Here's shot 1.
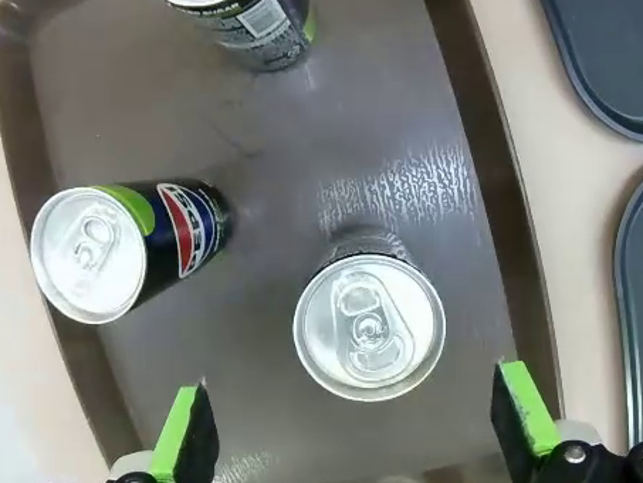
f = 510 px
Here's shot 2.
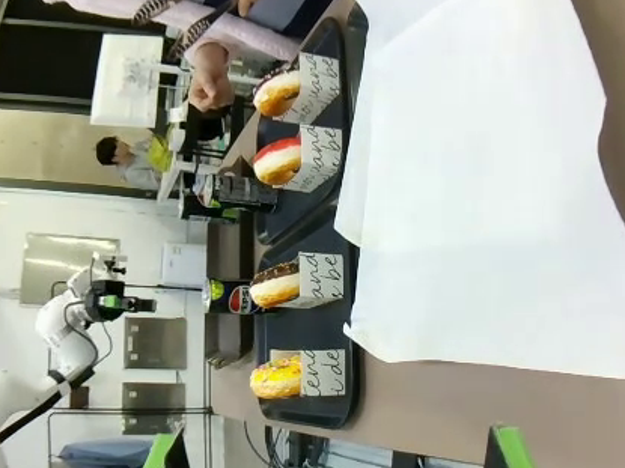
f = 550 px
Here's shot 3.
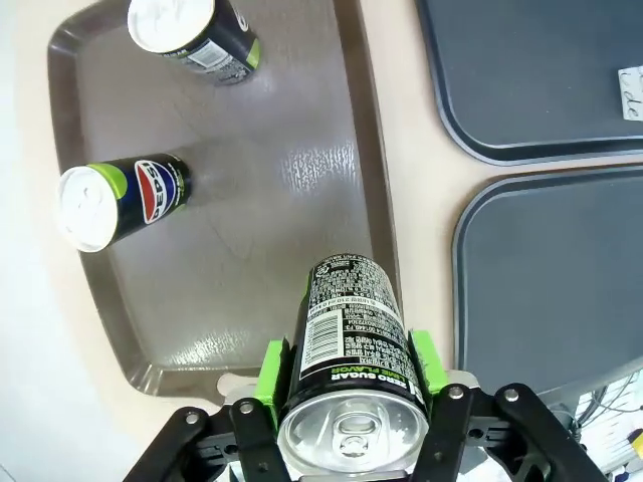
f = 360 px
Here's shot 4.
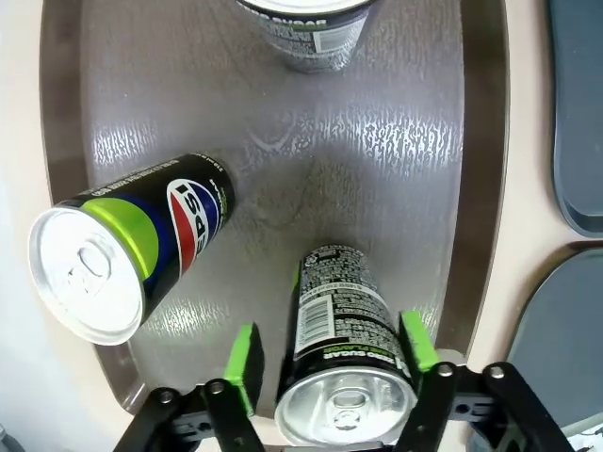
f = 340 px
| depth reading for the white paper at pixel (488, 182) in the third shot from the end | 38 centimeters. |
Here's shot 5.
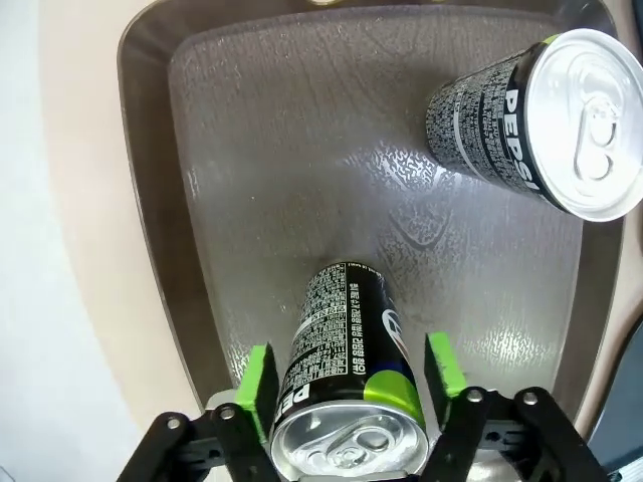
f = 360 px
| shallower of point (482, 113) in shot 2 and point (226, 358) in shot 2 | Point (482, 113) in shot 2. |
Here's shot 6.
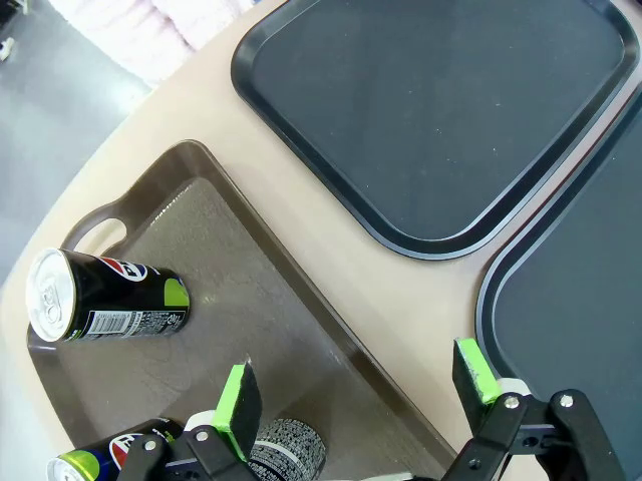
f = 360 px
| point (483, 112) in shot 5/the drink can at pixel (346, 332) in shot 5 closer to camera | Point (483, 112) in shot 5. |
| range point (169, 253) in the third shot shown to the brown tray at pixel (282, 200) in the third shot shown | 11 centimeters. |
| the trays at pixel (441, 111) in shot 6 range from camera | 25 centimeters. |
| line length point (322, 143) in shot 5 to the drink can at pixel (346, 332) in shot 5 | 10 centimeters. |
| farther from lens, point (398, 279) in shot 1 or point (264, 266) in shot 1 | Point (264, 266) in shot 1. |
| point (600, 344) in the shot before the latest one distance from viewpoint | 24 centimeters. |
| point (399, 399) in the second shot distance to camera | 49 centimeters. |
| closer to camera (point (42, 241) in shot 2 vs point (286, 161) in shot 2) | Point (286, 161) in shot 2. |
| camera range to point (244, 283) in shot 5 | 21 centimeters. |
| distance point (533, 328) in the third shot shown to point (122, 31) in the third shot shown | 51 centimeters. |
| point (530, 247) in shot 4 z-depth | 23 centimeters. |
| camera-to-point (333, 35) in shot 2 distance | 70 centimeters. |
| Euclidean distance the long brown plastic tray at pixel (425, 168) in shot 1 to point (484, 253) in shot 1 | 6 centimeters. |
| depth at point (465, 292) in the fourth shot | 23 centimeters. |
